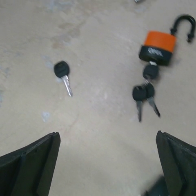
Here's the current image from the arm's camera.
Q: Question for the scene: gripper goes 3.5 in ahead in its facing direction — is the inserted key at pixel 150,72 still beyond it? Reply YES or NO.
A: YES.
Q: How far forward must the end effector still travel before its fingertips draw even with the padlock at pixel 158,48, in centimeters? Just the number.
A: 14.0
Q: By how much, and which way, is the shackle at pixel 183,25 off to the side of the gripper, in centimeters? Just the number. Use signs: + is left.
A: -11.2
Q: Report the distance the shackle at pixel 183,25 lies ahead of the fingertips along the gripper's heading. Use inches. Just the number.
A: 7.2
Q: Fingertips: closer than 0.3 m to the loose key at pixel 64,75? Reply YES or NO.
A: YES.
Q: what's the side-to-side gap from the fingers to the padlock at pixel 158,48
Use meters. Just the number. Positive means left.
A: -0.069
